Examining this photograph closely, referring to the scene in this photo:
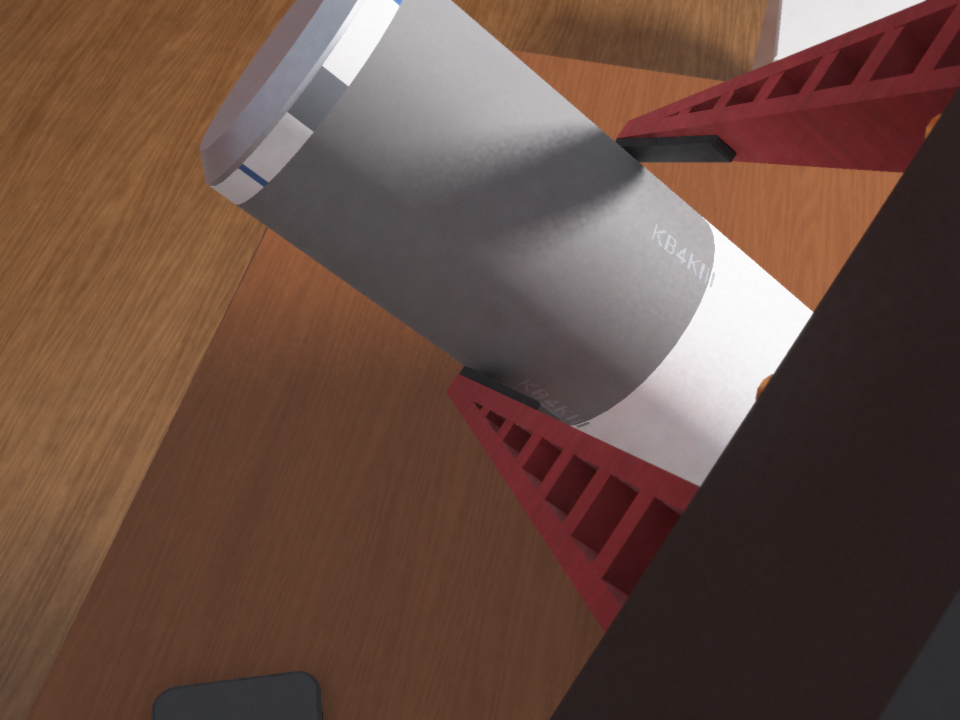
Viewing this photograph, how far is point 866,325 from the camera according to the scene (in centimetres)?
10.9

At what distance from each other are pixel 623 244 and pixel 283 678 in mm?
357

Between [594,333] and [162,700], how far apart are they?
36.3 centimetres

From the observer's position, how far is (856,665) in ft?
0.286

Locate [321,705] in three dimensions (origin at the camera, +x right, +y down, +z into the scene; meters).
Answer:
(-0.069, 0.150, 0.498)

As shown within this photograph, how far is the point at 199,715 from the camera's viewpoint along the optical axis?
0.493 metres

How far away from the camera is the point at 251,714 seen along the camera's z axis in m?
0.494

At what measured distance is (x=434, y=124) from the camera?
18.9cm

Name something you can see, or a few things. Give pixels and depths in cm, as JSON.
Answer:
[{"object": "can", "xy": [500, 224], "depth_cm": 19.7}]

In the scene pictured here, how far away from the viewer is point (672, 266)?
0.694ft

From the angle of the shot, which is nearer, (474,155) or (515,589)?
(474,155)

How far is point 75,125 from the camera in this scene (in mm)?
2090

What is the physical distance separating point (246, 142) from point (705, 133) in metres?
0.078

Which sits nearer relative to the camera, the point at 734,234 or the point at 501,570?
the point at 501,570

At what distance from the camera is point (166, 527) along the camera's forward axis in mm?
561

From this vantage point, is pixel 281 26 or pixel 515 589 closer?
pixel 281 26

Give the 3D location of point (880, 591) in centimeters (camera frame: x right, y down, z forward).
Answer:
(3.1, 1.8, 9.0)

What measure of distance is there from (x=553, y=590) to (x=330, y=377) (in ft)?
0.565
